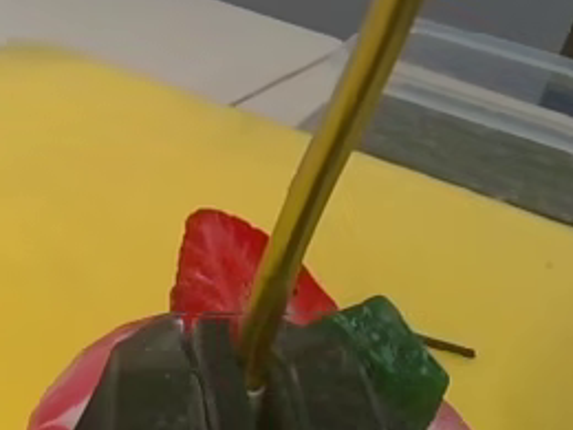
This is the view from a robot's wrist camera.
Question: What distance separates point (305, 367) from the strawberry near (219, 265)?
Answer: roughly 6.7 centimetres

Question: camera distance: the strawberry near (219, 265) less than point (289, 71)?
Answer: Yes.

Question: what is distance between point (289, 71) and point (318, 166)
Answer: 53.8 centimetres or so.

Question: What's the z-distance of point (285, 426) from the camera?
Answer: It's 7.0 centimetres away.

